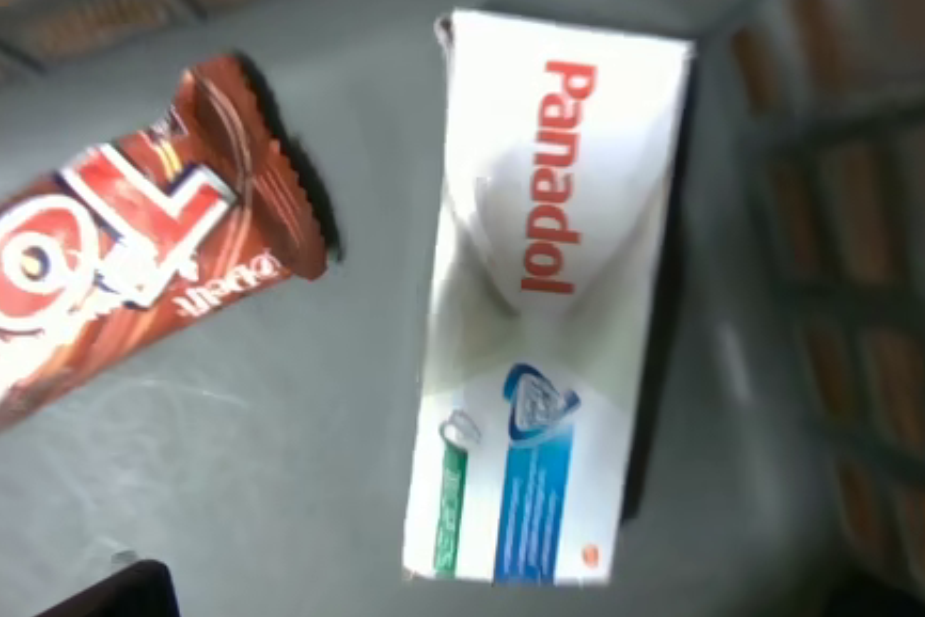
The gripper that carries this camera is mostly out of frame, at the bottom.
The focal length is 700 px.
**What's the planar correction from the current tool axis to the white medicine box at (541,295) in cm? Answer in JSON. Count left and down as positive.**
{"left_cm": -1.1, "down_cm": -2.0}

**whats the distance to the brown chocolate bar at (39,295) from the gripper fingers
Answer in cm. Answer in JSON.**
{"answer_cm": 11.9}

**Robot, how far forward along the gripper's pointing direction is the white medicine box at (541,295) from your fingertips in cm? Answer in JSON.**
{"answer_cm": 6.6}

